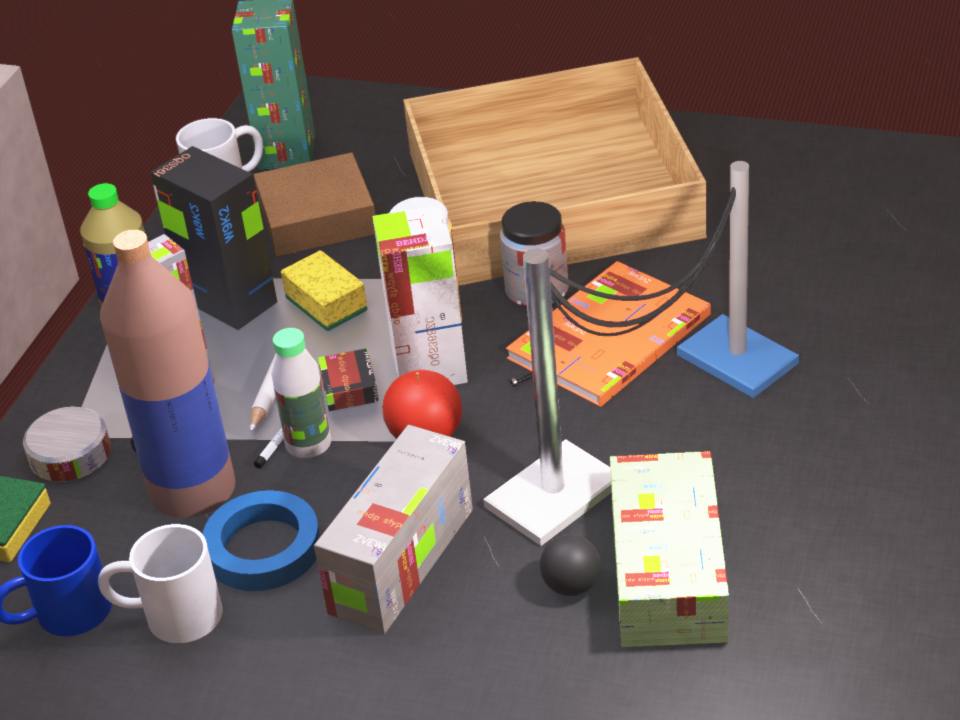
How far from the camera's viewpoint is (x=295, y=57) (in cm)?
221.1

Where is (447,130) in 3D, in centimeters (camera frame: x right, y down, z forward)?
(-4.0, -28.5, 228.0)

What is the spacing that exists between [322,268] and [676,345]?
406 millimetres

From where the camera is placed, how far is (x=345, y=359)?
195.8cm

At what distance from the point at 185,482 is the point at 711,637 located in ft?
1.751

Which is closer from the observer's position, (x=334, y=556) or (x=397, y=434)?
(x=334, y=556)

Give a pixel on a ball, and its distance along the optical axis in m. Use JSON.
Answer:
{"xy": [570, 565], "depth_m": 1.669}

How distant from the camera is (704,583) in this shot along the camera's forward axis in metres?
1.620

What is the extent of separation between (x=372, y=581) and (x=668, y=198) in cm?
64.4

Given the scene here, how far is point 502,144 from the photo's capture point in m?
2.287

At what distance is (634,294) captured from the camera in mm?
2018

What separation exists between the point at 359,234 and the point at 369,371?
27.5 cm

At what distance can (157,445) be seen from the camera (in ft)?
5.794

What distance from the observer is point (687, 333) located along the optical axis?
6.504 feet

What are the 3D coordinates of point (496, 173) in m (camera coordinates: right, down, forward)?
(0.020, -0.227, 2.240)

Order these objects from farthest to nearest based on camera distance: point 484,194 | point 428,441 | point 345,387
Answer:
1. point 484,194
2. point 345,387
3. point 428,441

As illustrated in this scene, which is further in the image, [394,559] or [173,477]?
[173,477]

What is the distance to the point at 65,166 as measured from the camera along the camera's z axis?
3.777 meters
